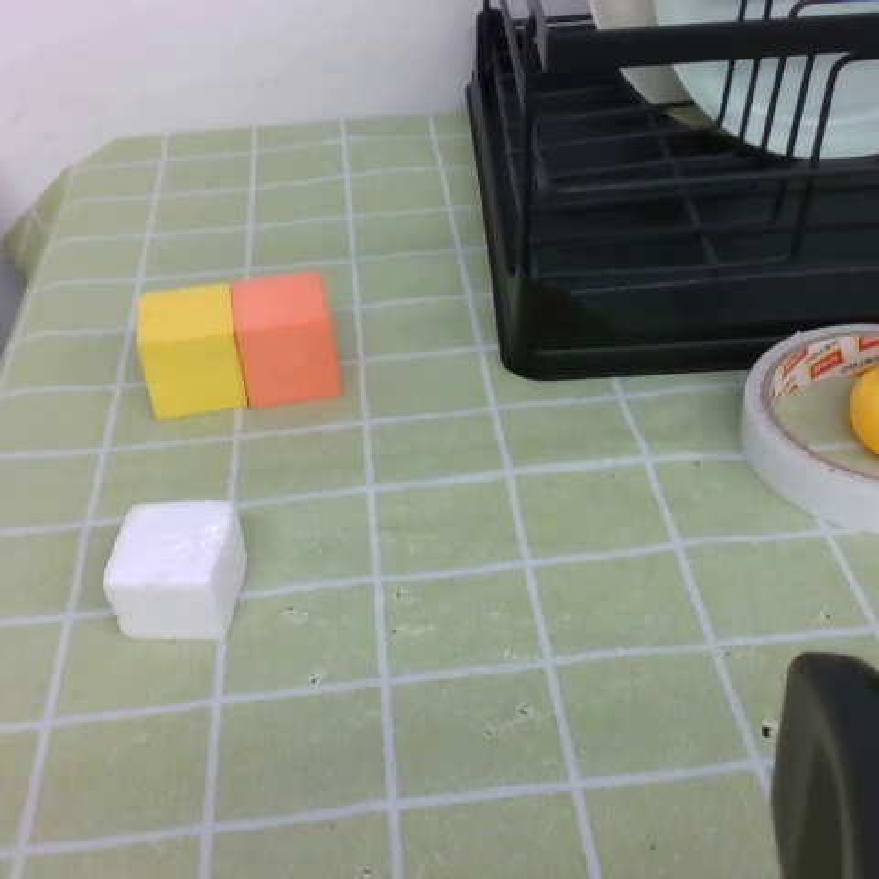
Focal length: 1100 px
Estimate the white cube's real width, not how big it looks in the image.
Answer:
4.5 cm
